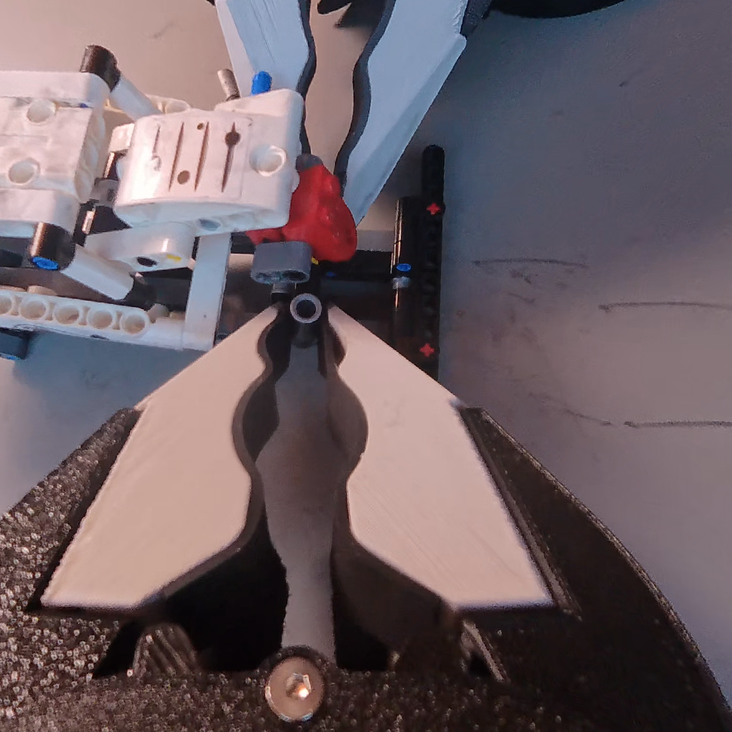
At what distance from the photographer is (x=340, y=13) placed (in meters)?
0.22

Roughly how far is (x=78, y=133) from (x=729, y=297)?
0.605 ft

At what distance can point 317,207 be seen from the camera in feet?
0.39

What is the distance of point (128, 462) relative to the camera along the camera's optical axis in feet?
0.26

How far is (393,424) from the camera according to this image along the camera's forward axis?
0.10 meters

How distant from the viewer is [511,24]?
0.21 m

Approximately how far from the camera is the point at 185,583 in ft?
0.21

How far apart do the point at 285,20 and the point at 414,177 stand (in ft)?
0.25

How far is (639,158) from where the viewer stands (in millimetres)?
185

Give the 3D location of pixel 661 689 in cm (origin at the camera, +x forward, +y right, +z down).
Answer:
(6.0, 3.2, 3.6)

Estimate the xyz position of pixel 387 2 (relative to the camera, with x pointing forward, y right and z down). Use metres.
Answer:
(0.129, 0.004, -0.090)

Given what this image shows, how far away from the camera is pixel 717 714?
59 mm

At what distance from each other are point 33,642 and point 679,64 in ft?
0.81

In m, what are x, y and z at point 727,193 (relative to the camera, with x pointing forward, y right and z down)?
(0.178, 0.112, -0.055)

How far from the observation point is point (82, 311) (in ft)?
0.40
